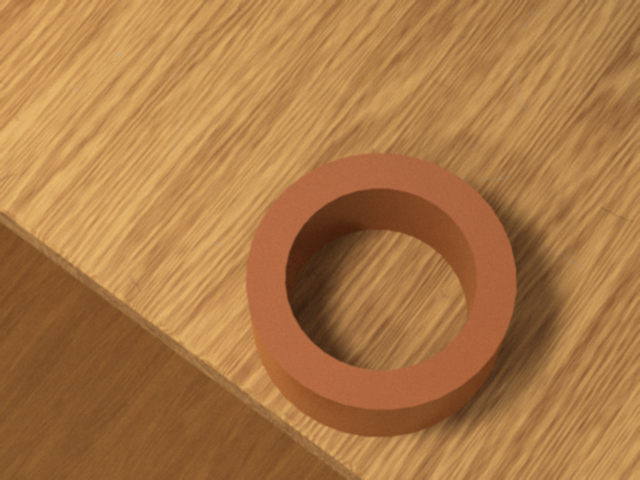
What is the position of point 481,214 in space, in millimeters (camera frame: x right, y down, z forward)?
(65, -10, 622)

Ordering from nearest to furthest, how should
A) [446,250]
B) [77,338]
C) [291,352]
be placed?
[291,352] → [446,250] → [77,338]

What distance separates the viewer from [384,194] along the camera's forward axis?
63.2 centimetres

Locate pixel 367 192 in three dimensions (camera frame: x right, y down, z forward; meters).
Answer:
(0.019, -0.019, 0.629)

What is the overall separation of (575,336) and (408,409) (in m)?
0.095

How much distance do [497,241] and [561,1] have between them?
148 millimetres

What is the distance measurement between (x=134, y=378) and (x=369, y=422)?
1.004 meters

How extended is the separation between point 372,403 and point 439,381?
0.027 m

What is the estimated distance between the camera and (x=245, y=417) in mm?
1580

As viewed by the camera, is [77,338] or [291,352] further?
[77,338]

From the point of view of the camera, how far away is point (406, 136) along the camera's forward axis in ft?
2.250

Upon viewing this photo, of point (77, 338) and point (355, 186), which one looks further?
point (77, 338)

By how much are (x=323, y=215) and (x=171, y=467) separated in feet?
3.189

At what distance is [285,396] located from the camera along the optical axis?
0.643m

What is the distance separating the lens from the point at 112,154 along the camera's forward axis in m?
0.684

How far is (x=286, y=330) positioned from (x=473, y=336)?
0.239 ft

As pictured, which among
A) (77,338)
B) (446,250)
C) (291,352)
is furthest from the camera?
(77,338)

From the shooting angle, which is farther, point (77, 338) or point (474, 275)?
point (77, 338)

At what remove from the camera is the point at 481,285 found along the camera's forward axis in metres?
0.611

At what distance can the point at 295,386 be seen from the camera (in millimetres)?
610

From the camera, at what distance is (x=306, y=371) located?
0.600 metres

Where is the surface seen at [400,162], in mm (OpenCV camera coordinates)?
(33, -31, 629)

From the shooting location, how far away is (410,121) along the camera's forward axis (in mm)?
688
